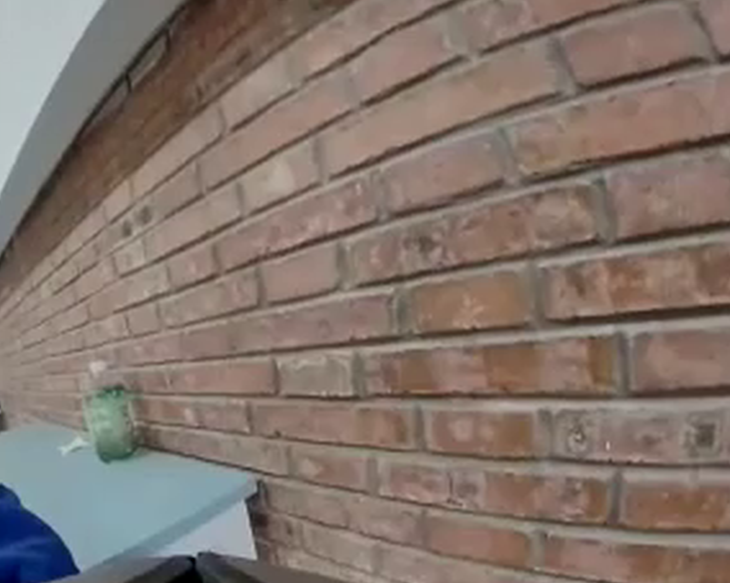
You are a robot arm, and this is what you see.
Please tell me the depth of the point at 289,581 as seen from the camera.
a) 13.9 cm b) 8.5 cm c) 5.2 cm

b

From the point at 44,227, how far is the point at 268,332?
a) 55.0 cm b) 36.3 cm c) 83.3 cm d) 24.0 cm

c

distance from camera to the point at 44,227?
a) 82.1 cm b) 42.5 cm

a

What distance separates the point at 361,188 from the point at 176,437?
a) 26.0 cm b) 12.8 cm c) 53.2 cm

c

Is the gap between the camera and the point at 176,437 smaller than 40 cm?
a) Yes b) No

b

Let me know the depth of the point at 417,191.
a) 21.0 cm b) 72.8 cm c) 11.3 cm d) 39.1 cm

d

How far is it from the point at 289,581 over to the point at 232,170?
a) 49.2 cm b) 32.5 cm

a

